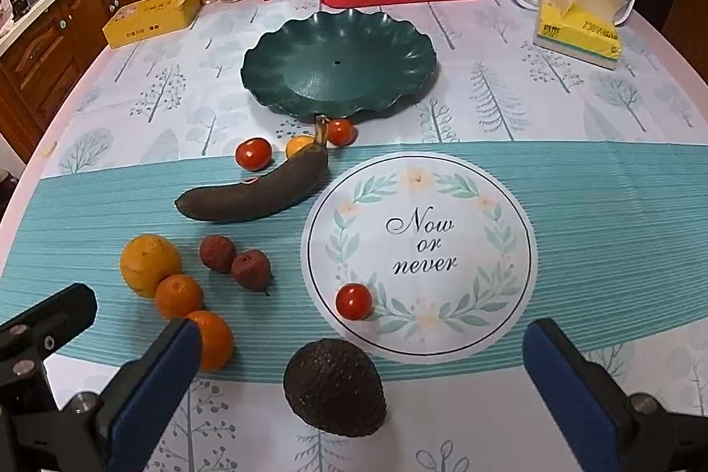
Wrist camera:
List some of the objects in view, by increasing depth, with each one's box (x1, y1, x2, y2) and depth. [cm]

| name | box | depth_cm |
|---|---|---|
| dark avocado | [283, 338, 387, 437] | 20.4 |
| orange fruit | [187, 310, 234, 371] | 24.5 |
| orange fruit | [154, 274, 203, 320] | 26.2 |
| orange fruit | [120, 234, 182, 299] | 26.4 |
| red cherry tomato | [336, 283, 372, 321] | 26.8 |
| brown lychee | [231, 249, 272, 292] | 28.0 |
| brown lychee | [199, 235, 237, 274] | 28.9 |
| dark brown banana | [175, 118, 328, 222] | 32.0 |
| red cherry tomato | [235, 137, 272, 172] | 35.4 |
| red cherry tomato | [327, 118, 357, 147] | 36.9 |
| green scalloped plate | [242, 9, 437, 118] | 46.0 |

